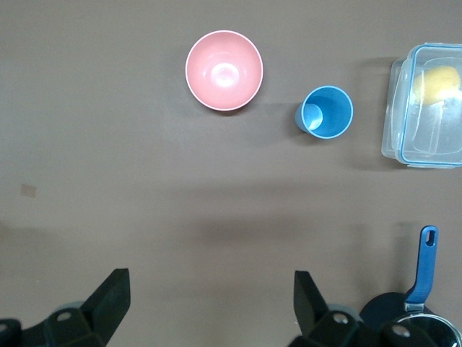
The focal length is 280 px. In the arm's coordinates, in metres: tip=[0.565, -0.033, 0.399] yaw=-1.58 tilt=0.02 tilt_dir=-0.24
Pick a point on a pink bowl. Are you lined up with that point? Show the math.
Pink bowl: at (224, 61)
Spot straight below the gripper: (224, 184)
Offset right in the image ≈ 0.002 m
Offset up in the image ≈ 0.233 m
Image right, in the arm's axes = (cos(yaw), sin(yaw)) = (cos(-1.58), sin(-1.58)) = (-0.009, -1.000)
Image up, in the arm's axes = (-sin(yaw), cos(yaw)) = (1.000, -0.009)
Move = offset right × image right + offset up × image up = 0.002 × (-0.009, -1.000) + 0.233 × (1.000, -0.009) = (0.233, -0.004) m
Goal = tip + move = (0.565, -0.033) + (0.233, -0.004) = (0.798, -0.037) m
Distance to move = √(0.233² + (-0.004)²) = 0.233 m
Lined up (within 0.02 m)? 0.233 ≥ 0.02, so no
